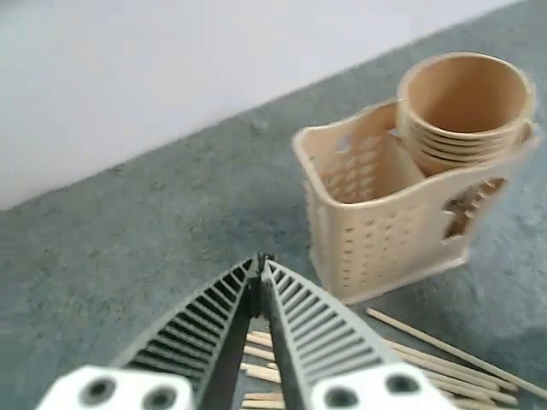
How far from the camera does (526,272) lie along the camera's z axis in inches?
13.82

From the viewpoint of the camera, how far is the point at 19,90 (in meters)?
0.407

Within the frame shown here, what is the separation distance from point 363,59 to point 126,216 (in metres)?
0.398

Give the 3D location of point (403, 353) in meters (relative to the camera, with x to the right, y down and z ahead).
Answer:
(0.107, 0.123, 0.321)

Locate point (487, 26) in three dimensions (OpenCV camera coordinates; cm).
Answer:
(32.2, -26.8, 58.3)

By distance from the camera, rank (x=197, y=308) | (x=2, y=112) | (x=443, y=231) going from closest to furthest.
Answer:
(x=197, y=308)
(x=443, y=231)
(x=2, y=112)

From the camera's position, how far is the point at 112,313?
38.3 centimetres

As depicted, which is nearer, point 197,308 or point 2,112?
point 197,308

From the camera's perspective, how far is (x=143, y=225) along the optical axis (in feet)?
1.463

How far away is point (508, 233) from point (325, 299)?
34.6cm

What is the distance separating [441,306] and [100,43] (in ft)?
1.396

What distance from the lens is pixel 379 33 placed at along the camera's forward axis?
0.549 meters

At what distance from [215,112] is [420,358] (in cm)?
38.4

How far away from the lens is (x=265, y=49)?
19.38 inches

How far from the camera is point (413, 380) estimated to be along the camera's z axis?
0.075 meters

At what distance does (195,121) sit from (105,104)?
11.4 centimetres

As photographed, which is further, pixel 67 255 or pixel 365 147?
pixel 67 255

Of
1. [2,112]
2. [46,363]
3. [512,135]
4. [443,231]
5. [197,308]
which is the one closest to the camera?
[197,308]

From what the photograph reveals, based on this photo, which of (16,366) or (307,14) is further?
(307,14)

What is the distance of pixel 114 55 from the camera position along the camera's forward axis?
1.388 feet

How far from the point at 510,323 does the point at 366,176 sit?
0.569 ft

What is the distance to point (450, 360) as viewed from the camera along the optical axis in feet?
1.035

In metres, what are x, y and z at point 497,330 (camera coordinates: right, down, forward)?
(0.186, 0.106, 0.324)
